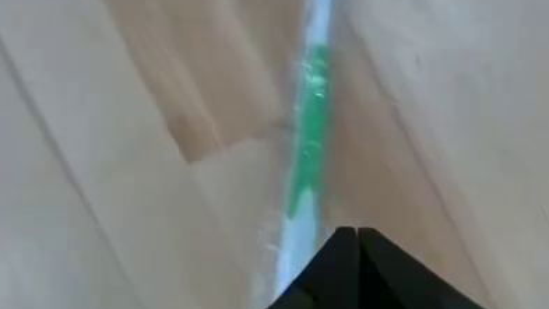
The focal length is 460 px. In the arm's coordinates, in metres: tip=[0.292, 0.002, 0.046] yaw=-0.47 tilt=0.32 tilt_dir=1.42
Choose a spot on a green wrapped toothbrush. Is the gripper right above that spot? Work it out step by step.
Green wrapped toothbrush: pixel (312, 144)
Spot straight below the gripper: (358, 210)
Offset right in the picture ≈ -0.017 m
Offset up in the picture ≈ 0.024 m
Picture right, in the arm's axes = (cos(yaw), sin(yaw)) = (cos(-0.47), sin(-0.47)) = (0.892, -0.453)
Picture up, in the arm's axes = (-sin(yaw), cos(yaw)) = (0.453, 0.892)
Move = offset right · picture right + offset up · picture up = -0.017 · (0.892, -0.453) + 0.024 · (0.453, 0.892) = (-0.004, 0.029) m
Target = tip + move = (0.292, 0.002) + (-0.004, 0.029) = (0.288, 0.031) m
Distance to move = √((-0.004)² + 0.029²) = 0.029 m
Lined up (within 0.02 m)? 0.029 ≥ 0.02, so no
